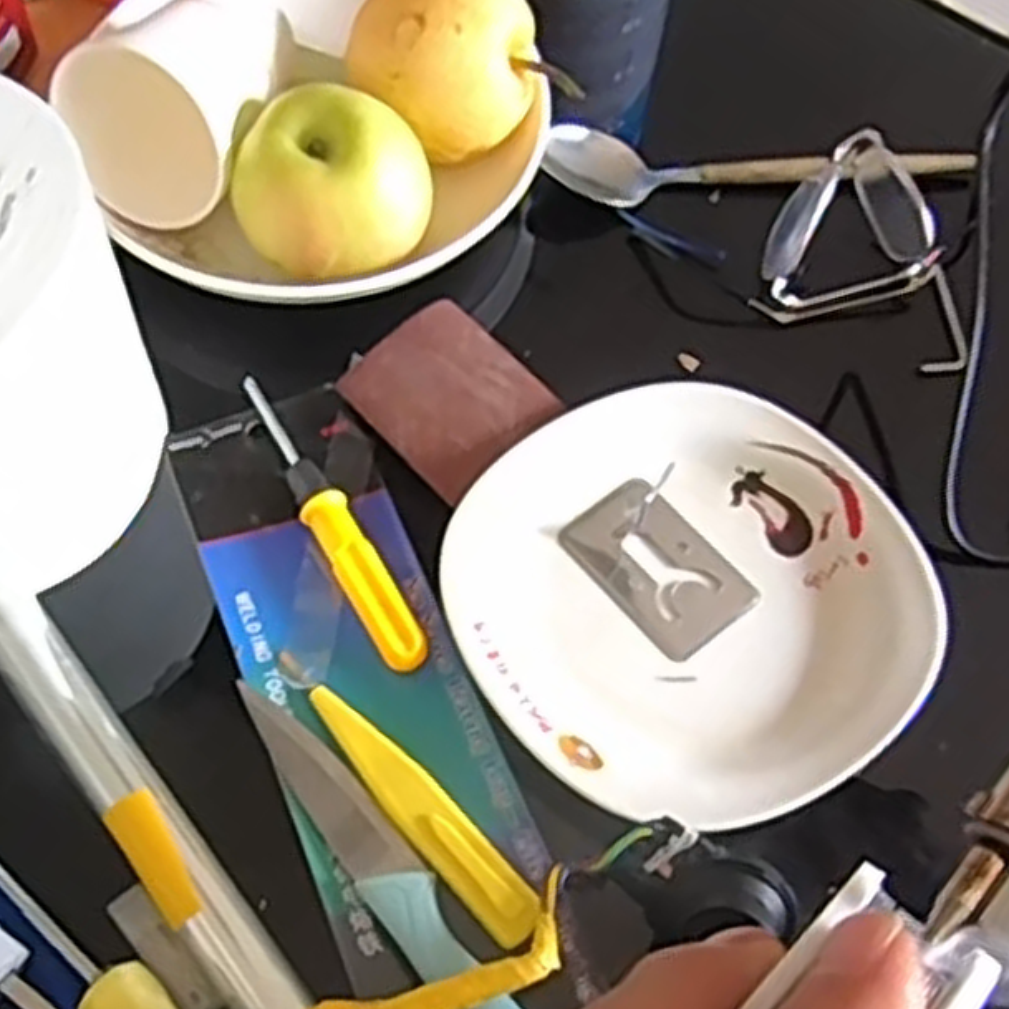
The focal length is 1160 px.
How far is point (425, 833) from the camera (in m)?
0.379
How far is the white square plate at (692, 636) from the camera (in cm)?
42.0
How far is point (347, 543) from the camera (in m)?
0.431
